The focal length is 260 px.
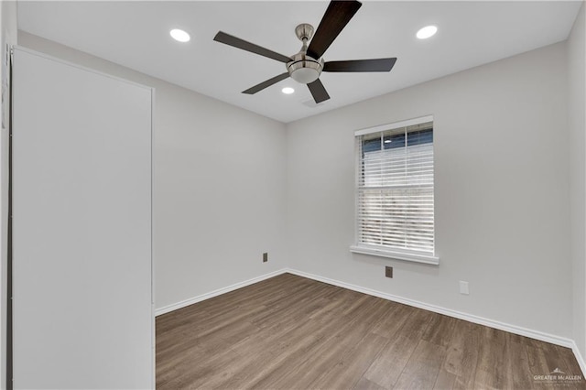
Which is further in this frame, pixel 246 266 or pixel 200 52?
pixel 246 266

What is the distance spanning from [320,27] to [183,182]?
7.70 ft

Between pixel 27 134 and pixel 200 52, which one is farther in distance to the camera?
pixel 200 52

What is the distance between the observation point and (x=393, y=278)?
10.6ft

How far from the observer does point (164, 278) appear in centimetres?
292

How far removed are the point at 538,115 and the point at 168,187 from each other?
377 cm

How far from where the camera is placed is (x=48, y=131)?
117cm

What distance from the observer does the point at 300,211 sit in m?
4.30

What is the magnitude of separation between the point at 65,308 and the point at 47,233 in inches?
14.0

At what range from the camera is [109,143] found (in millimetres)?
1341

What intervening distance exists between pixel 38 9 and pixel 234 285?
333 cm

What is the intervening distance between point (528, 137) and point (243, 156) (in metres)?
3.25

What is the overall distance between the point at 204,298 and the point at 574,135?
4.00 m

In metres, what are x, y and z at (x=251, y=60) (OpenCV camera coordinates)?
(-0.41, -1.31, 2.53)

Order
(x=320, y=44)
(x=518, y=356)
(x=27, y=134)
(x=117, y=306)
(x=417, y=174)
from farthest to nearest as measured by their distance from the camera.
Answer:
(x=417, y=174) → (x=518, y=356) → (x=320, y=44) → (x=117, y=306) → (x=27, y=134)

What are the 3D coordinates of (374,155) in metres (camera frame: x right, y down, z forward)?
(1.12, -0.55, 3.54)

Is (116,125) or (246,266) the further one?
(246,266)

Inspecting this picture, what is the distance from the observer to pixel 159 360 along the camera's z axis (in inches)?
80.8

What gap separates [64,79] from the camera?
122cm

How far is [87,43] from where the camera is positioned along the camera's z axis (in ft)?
7.46

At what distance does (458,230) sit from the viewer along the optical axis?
2.76 metres

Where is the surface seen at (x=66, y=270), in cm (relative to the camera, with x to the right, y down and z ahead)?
(-105, 35, 120)

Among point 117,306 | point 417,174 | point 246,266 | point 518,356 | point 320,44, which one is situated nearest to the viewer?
point 117,306
